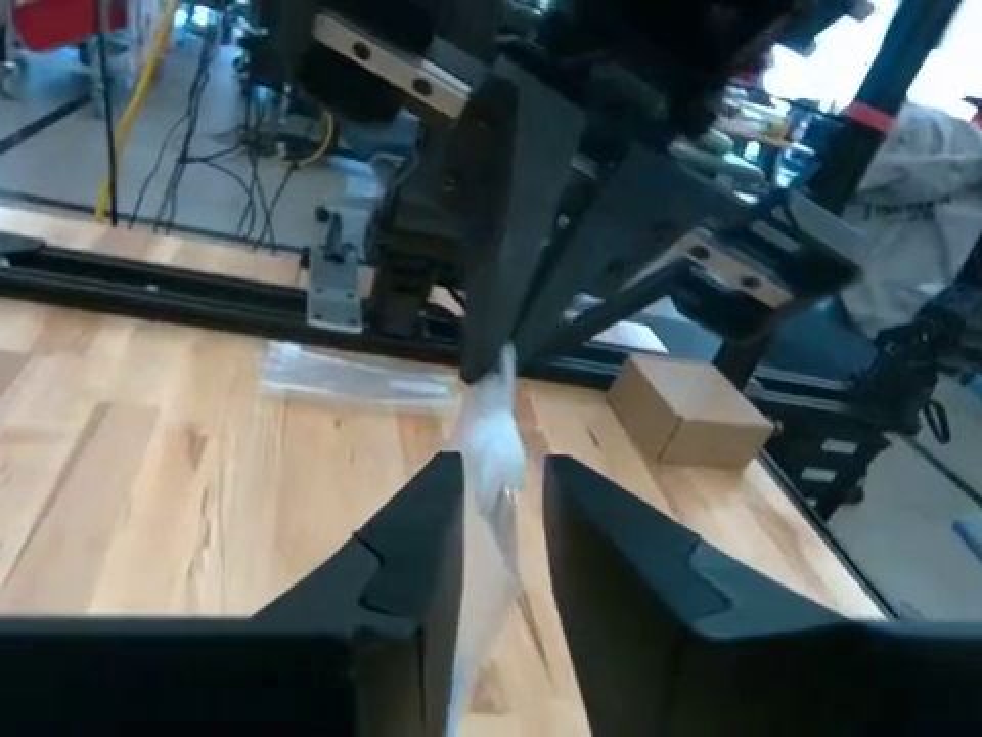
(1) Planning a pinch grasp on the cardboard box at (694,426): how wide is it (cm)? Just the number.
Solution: 14.1
